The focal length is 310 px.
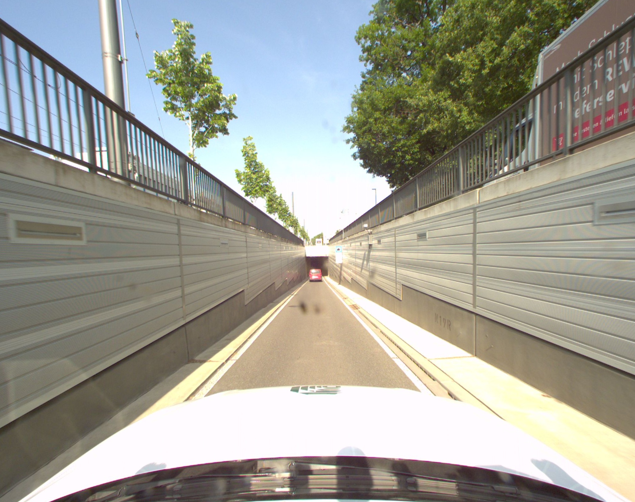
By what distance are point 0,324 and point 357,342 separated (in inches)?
221

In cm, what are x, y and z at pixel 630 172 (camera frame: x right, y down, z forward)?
(258, -63, 264)

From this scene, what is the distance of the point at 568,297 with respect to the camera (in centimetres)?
326

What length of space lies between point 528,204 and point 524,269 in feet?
2.63

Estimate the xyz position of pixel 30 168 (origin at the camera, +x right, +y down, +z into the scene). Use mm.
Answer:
(-2327, -653, 2479)

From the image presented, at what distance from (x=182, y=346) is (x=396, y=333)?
182 inches

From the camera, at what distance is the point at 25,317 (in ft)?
7.42

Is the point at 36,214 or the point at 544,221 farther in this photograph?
the point at 544,221

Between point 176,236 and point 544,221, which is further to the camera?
point 176,236

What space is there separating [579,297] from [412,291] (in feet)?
17.7

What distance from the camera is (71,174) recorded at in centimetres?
290

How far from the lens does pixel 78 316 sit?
2.78 m

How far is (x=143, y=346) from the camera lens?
3751 mm

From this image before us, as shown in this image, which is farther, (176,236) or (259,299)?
(259,299)

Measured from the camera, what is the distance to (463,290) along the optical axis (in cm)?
554

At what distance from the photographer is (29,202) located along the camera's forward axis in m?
2.37

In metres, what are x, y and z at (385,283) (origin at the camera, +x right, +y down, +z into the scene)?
(2.56, 1.22, 11.61)

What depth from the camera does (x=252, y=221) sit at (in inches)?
489

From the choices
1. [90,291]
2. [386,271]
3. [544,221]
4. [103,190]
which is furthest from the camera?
[386,271]

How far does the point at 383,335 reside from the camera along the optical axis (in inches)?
279

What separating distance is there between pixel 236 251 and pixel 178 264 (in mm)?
3744

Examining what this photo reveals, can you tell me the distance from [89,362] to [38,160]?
71.9 inches

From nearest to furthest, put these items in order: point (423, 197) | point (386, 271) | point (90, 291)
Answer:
point (90, 291), point (423, 197), point (386, 271)
